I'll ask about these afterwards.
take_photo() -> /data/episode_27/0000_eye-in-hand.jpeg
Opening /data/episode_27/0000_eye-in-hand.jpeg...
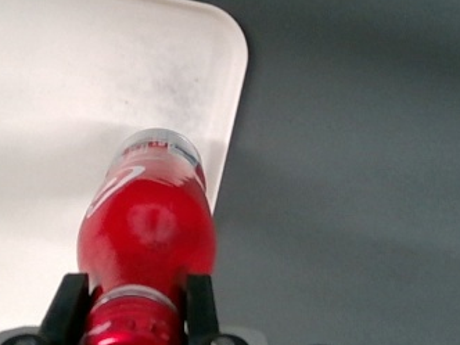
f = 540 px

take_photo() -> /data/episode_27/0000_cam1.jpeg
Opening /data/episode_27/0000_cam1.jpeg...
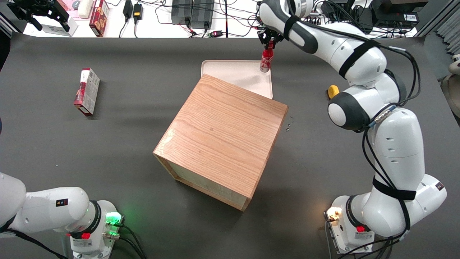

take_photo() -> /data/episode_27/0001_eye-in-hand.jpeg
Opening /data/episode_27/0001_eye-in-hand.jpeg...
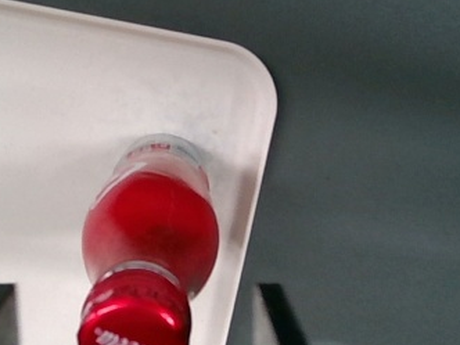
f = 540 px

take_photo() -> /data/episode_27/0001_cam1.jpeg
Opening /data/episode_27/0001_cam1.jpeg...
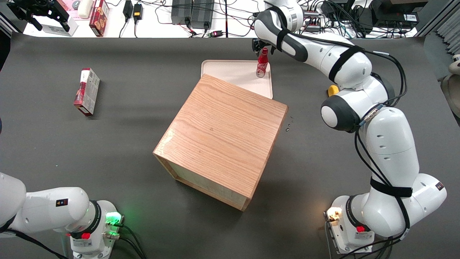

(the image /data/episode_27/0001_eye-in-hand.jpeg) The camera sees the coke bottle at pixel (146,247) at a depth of 16.5 cm.
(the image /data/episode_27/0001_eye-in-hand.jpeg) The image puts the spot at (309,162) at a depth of 31.7 cm.
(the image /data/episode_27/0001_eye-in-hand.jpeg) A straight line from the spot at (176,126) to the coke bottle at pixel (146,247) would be 14.8 cm long.
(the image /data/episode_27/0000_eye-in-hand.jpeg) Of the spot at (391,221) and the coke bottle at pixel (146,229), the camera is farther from the spot at (391,221).
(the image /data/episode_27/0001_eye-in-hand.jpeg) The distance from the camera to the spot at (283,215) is 32.2 cm.
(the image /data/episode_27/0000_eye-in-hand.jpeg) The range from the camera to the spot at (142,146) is 26.2 cm.
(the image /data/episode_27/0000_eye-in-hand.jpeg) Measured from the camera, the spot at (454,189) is 40.5 cm away.
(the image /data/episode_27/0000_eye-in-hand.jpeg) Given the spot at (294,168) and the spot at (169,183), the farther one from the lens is the spot at (294,168).
